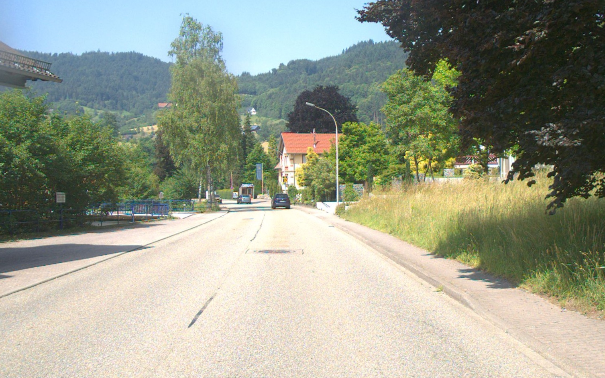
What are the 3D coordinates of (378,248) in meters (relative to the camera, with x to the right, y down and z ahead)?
(2.13, 1.59, 17.97)

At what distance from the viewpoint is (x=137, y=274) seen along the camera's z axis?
13.0 metres

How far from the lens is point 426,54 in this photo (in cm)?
1171

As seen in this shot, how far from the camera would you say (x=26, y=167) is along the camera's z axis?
28.2m

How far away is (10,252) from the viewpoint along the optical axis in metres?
22.4

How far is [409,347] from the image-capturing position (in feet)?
20.9

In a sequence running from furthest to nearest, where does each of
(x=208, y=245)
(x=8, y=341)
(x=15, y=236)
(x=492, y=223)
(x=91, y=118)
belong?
(x=91, y=118), (x=15, y=236), (x=208, y=245), (x=492, y=223), (x=8, y=341)

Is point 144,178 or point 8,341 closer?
point 8,341

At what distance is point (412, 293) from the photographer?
981cm

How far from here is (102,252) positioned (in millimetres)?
18754

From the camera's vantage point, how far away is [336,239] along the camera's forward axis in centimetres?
2156

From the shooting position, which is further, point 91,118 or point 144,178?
point 144,178

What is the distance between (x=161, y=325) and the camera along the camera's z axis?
7553 millimetres

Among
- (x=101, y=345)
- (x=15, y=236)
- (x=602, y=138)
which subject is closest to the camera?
(x=101, y=345)

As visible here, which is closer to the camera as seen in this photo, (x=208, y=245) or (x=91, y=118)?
(x=208, y=245)

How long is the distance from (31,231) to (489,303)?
85.9 feet

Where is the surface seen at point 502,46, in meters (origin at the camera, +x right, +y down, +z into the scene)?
(2.65, -1.80, 8.53)

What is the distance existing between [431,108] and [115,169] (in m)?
19.3

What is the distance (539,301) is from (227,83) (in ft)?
204

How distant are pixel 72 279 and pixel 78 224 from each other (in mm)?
23655

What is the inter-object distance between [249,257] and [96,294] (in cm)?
552

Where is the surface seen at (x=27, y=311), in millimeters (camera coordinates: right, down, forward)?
(-3869, 1648, 9235)

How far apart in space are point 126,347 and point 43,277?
7.07 m
